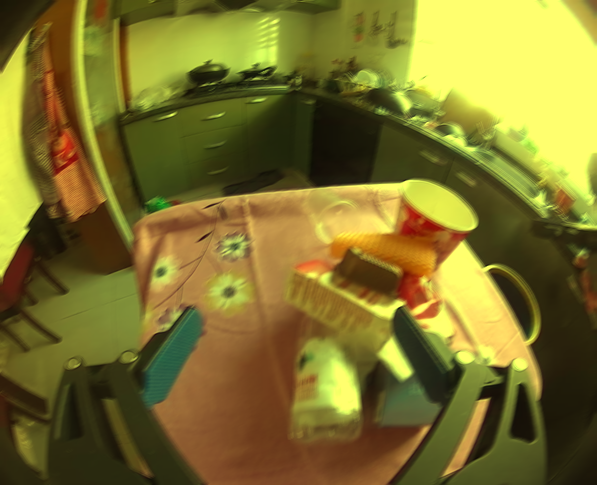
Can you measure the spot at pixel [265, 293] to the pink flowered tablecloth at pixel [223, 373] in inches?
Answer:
4.7
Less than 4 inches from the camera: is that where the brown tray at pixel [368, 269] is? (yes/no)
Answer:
no
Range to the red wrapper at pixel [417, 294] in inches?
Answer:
9.5
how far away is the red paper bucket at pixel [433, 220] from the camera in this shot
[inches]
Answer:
10.3
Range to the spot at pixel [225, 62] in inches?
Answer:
55.5
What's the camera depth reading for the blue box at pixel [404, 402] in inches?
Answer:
6.1
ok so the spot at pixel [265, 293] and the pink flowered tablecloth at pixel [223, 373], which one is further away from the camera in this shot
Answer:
spot at pixel [265, 293]
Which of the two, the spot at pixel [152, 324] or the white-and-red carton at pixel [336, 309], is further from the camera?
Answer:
spot at pixel [152, 324]
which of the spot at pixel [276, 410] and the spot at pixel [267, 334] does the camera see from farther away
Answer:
spot at pixel [267, 334]
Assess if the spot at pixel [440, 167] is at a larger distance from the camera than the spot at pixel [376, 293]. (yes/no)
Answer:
yes
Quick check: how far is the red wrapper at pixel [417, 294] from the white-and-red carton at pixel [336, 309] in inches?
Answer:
4.5
